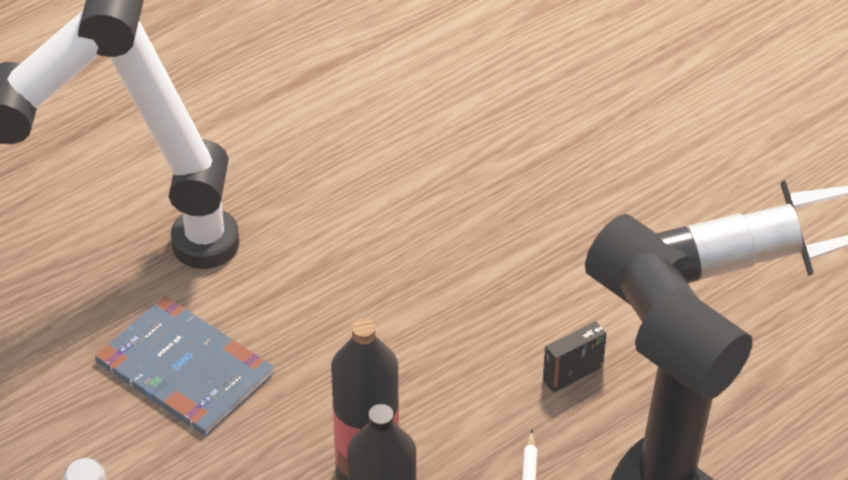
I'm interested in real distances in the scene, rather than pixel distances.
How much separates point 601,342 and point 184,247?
0.642 metres

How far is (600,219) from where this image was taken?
3327 mm

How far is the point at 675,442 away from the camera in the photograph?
2.695 meters

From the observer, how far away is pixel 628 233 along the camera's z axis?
278.2cm

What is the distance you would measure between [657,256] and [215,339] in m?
0.724

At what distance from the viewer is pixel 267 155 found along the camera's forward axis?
3.418 metres

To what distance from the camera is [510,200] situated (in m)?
3.354

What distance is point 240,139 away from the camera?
344.1 centimetres

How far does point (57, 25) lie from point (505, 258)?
0.898m

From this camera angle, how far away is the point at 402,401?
3088 millimetres

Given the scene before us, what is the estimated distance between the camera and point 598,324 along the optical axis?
3083 mm

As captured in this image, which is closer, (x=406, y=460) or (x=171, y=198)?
(x=406, y=460)

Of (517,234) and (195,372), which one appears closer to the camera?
(195,372)

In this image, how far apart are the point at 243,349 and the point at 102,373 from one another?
204 mm

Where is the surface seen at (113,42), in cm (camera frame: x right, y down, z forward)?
(-41.9, -26.6, 293.5)

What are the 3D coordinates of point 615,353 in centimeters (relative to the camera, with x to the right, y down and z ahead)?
(27.7, 16.4, 314.9)

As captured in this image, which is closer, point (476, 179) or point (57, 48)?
point (57, 48)
